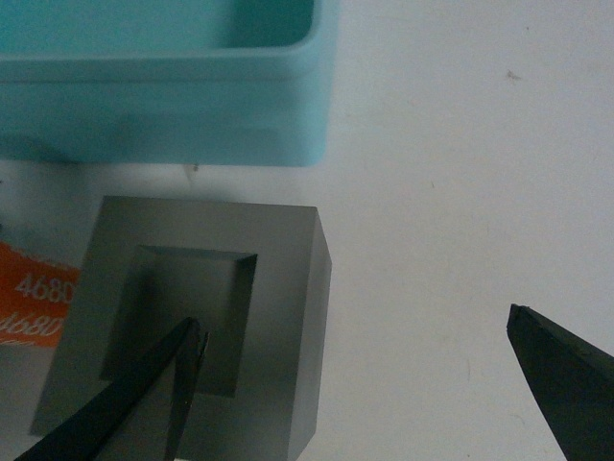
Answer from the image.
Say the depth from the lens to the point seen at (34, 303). I'd estimate 7.1 in.
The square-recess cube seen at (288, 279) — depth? About 5.5 in.
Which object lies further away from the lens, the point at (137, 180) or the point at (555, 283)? The point at (137, 180) is more distant.
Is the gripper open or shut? The gripper is open, with its two fingers apart.
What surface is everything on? Everything is on a plain, whitish flat surface with a few small marks.
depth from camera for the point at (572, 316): Its depth is about 7.8 in.
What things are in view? Teal container, grey block, orange printed item, black gripper fingers
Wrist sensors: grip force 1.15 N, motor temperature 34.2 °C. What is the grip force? The grip force is 1.15 N.
